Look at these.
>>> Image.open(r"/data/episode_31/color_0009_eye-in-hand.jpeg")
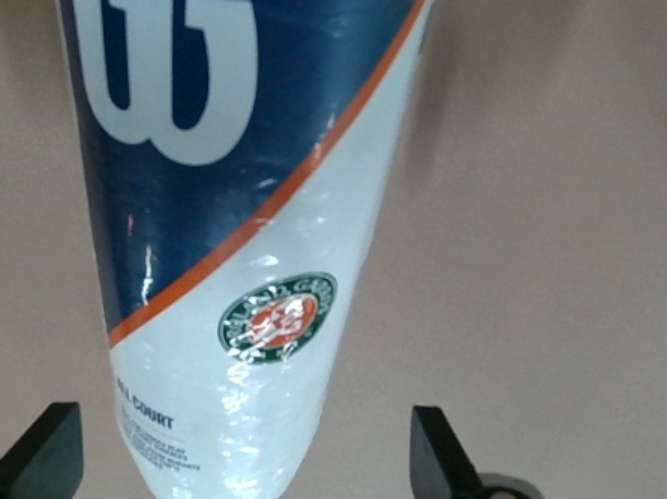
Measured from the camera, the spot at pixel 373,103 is 9.9 cm away.
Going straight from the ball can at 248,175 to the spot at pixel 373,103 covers 2.5 cm.
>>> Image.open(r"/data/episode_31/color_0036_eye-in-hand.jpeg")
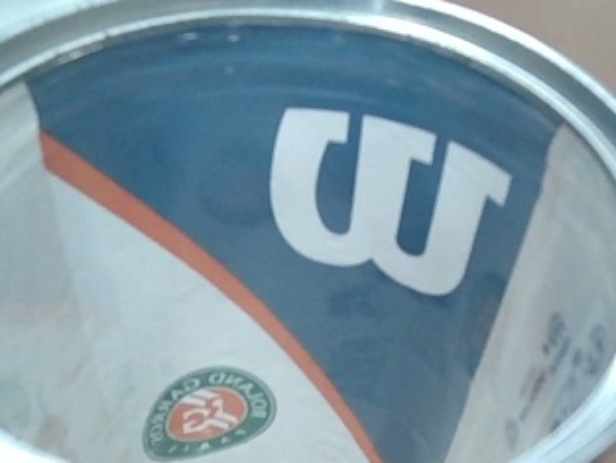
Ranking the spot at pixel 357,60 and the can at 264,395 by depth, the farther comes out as the can at 264,395.
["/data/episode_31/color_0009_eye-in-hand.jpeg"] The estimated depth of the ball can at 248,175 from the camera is 9.9 cm.
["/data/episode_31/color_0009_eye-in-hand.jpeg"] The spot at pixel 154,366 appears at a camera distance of 14.1 cm.
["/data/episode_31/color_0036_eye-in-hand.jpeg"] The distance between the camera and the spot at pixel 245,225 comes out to 13.1 cm.
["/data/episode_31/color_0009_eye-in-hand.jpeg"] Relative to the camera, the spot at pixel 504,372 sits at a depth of 28.2 cm.
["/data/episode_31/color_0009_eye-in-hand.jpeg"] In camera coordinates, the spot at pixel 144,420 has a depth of 16.4 cm.
